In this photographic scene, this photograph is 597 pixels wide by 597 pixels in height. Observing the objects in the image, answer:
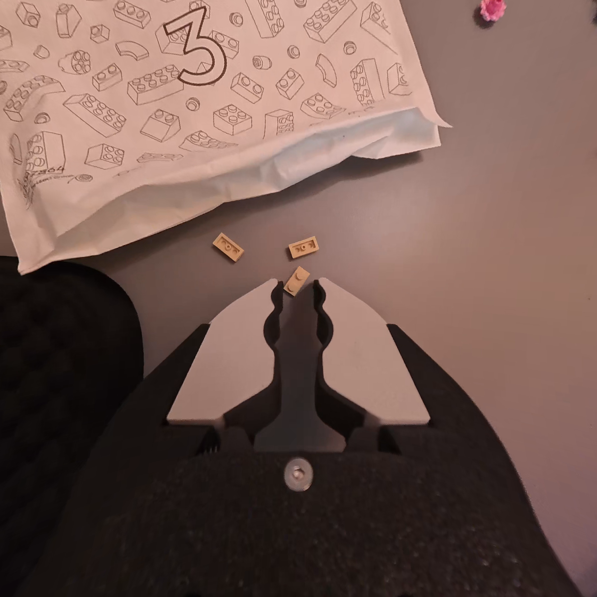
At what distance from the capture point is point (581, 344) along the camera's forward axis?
15.9 centimetres

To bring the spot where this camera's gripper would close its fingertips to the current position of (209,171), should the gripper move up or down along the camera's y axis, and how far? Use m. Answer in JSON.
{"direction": "up", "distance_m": 0.044}

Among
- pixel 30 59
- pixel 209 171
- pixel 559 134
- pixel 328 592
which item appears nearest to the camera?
pixel 328 592

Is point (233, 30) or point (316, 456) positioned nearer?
point (316, 456)

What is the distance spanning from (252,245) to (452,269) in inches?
4.83

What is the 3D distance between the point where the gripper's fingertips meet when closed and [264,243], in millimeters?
31

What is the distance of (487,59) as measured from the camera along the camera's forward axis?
0.155 metres

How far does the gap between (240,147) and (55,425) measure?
15.9cm

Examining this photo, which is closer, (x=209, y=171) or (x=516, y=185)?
(x=209, y=171)

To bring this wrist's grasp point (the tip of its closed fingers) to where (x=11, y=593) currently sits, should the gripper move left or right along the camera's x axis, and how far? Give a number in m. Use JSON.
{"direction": "left", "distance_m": 0.136}

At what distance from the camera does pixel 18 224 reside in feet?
0.379

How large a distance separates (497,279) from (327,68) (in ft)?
0.526

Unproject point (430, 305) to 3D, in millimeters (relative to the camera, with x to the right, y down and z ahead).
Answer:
(81, 4, 153)

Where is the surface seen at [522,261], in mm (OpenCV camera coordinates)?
(140, -23, 157)

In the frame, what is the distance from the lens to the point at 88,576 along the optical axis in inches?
1.50

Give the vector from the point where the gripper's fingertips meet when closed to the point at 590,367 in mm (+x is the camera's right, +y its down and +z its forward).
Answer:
(186, 53, 15)

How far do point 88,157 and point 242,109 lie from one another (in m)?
0.080

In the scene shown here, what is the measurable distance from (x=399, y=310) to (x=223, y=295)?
10.5 centimetres

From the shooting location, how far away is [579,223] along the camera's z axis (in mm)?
159

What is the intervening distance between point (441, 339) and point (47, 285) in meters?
0.217

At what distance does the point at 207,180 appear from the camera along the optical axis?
0.368ft

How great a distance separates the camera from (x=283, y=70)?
0.139m

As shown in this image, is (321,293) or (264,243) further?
(264,243)

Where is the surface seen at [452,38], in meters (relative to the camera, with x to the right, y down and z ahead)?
(0.095, -0.160, 0.154)

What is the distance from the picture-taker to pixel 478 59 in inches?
6.08

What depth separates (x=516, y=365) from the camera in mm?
156

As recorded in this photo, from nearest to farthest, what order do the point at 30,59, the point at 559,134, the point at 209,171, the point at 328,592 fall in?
the point at 328,592
the point at 209,171
the point at 30,59
the point at 559,134
